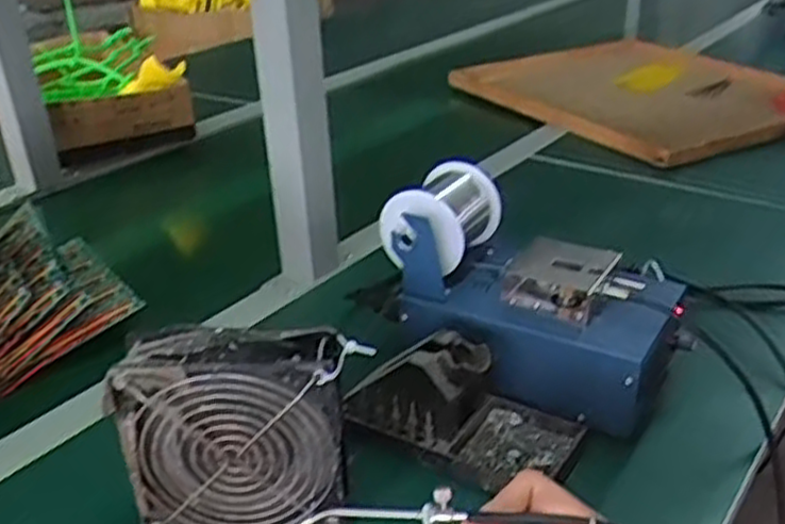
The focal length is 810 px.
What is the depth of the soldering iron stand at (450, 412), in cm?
52.8
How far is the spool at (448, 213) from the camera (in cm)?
59.3
